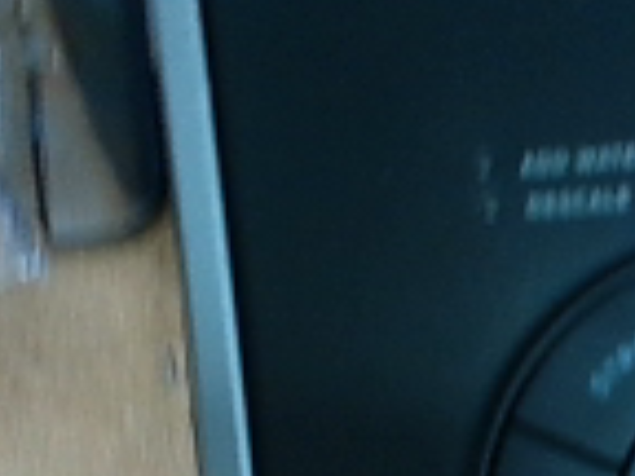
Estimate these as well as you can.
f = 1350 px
Which object lies further away from the lens, point (460,160) or point (41,442)?
point (41,442)

Measure the straight-line distance from point (447,398) to point (460,160). Give it in cm. Leave out the unit.
2.6

Let me know the depth of point (337,55). Give it in cm. Leave out the unit.
14.7

So how far is point (337,55) from point (593,204)? Give it in cm. Leave out the unit.
3.2

Give me the depth of point (593,204). Give it in cm. Leave out the unit.
14.5

Looking at this photo, what's the depth of point (482,398)? Give it in cm. Leave out the unit.
13.8

Estimate the real-world distance between point (377,94) and point (482,398). Give it in cm. Leave out the unit.
3.5

